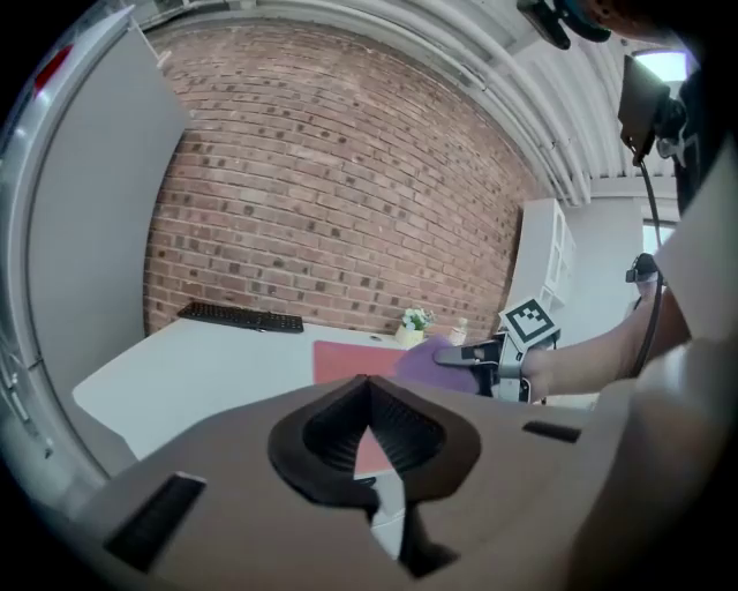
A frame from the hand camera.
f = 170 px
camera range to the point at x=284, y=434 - 5 cm.
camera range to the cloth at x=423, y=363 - 29 cm.
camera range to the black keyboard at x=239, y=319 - 51 cm.
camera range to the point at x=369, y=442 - 24 cm.
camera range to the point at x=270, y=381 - 33 cm.
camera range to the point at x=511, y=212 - 107 cm.
